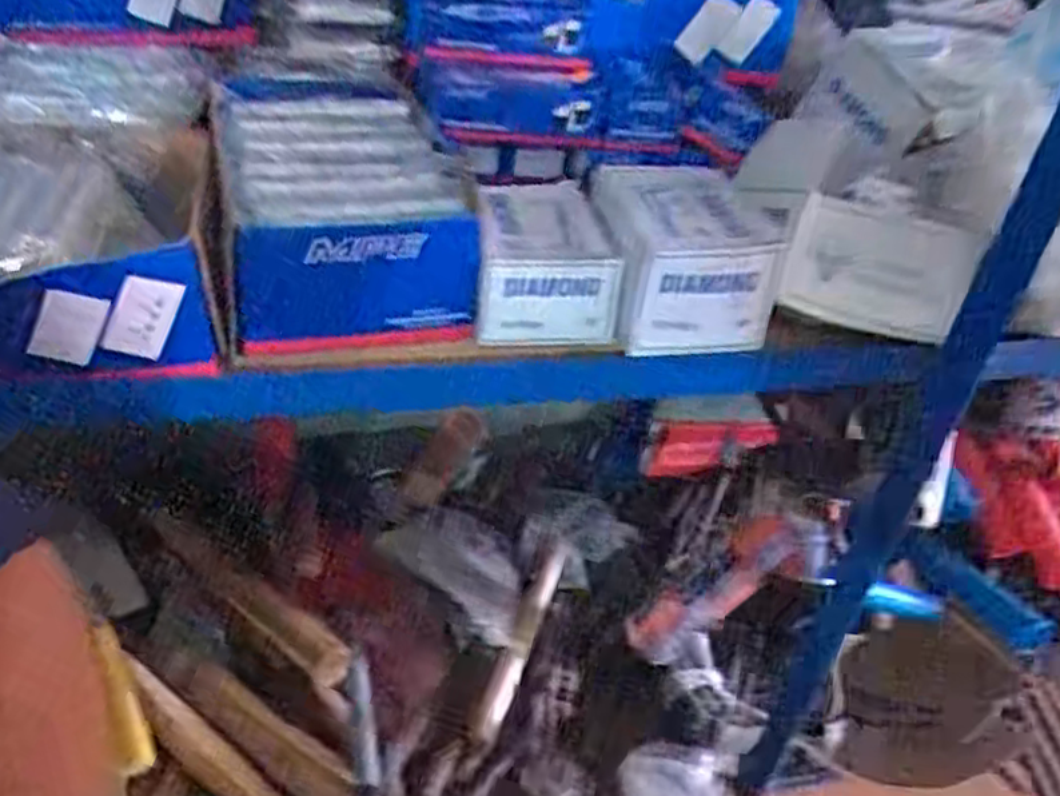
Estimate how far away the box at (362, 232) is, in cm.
60.3
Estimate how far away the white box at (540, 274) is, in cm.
58.6
